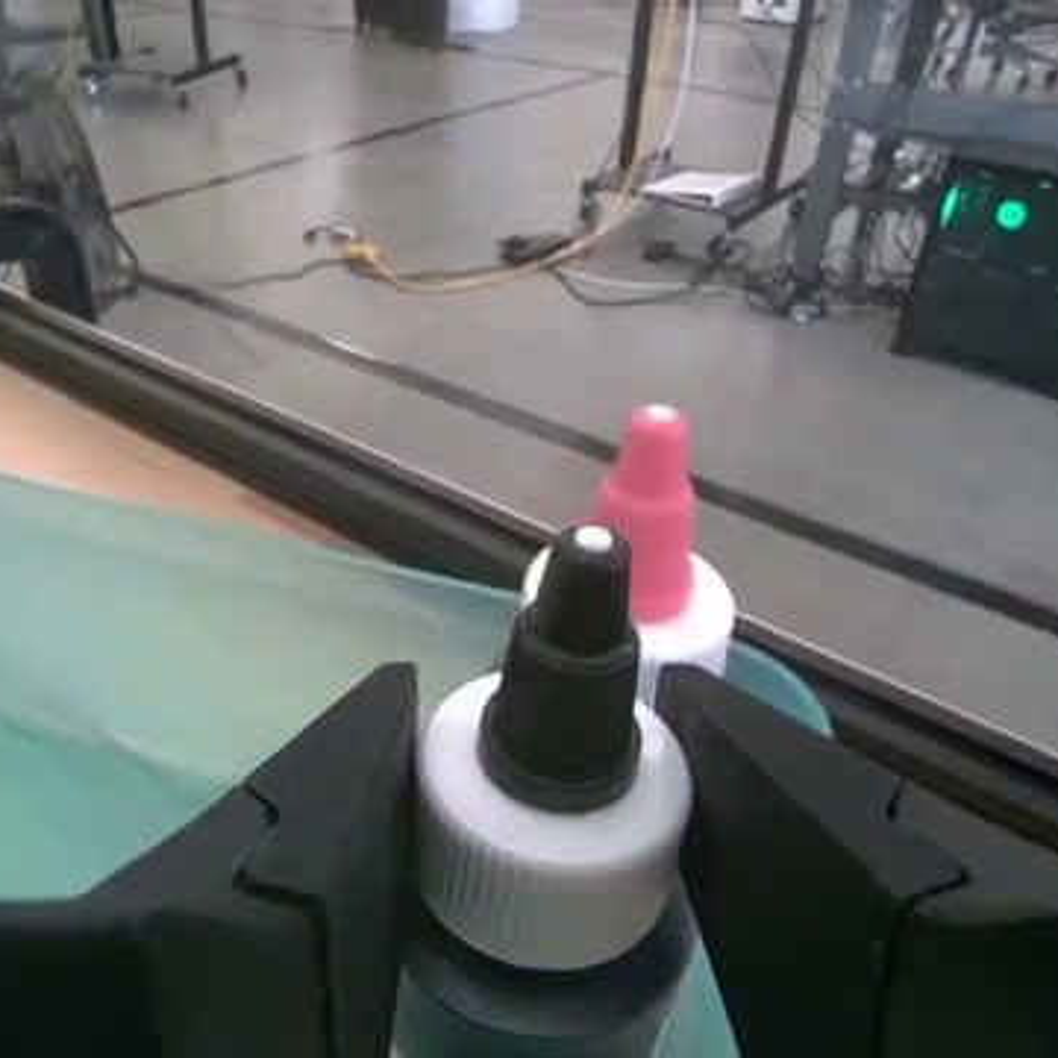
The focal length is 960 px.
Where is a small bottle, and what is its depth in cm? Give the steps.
Pixel: (551, 944)
Opposite edges: (418, 792), (689, 792)
Span in the image = 689 − 418 = 271 px
Actual span ≈ 2.5 cm
Distance from the camera = focal length × actual span ÷ span in the image = 960 × 2.5 ÷ 271 = 8.9 cm
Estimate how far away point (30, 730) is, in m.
0.229
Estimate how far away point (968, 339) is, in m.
2.297
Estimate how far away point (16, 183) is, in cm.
211.2
